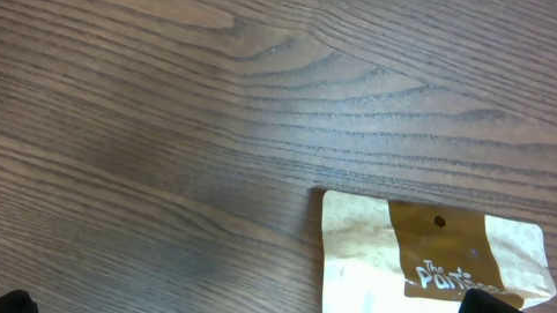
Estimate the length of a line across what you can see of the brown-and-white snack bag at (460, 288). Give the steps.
Real size ≈ 15.1 cm
Edge pixels: (324, 288), (555, 288)
Size in the image = 555 − 324 = 231 px
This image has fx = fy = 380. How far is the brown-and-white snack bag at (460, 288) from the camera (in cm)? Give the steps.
Distance from the camera = focal length × real size ÷ size in the image = 380 × 15.1 ÷ 231 = 24.8 cm
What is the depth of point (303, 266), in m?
0.261
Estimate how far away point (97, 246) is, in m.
0.261
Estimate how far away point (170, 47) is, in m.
0.245
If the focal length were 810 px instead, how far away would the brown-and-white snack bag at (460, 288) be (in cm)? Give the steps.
Distance from the camera = focal length × real size ÷ size in the image = 810 × 15.1 ÷ 231 = 52.9 cm
